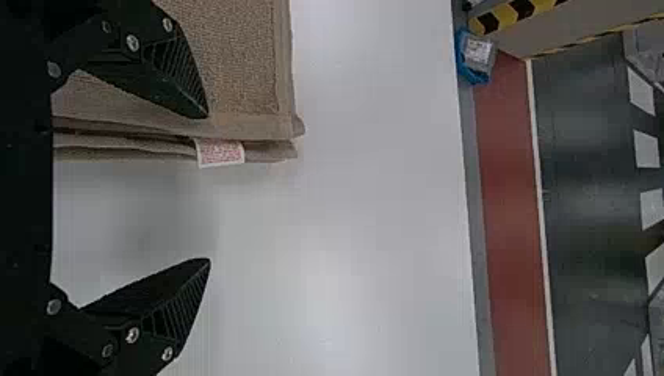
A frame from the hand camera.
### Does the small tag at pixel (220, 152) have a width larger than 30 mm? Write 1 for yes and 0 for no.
0

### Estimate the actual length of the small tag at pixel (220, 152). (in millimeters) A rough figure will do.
29

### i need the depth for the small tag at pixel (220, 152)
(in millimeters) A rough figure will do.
218

